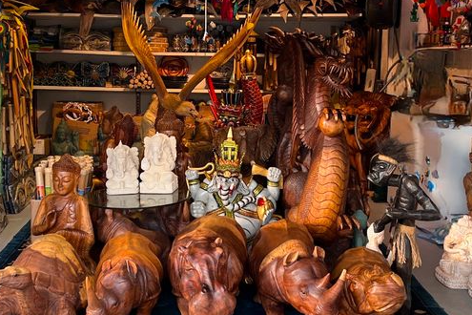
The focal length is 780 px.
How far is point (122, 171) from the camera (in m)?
5.33
